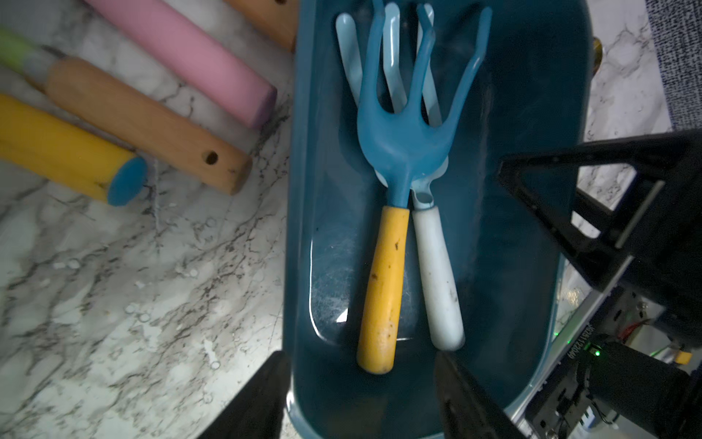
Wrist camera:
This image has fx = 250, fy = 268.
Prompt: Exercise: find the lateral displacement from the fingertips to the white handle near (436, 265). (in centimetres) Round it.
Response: Right: 5 cm.

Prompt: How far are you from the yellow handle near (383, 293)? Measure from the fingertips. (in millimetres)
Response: 57 mm.

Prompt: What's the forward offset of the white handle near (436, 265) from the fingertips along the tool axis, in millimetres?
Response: 70 mm.

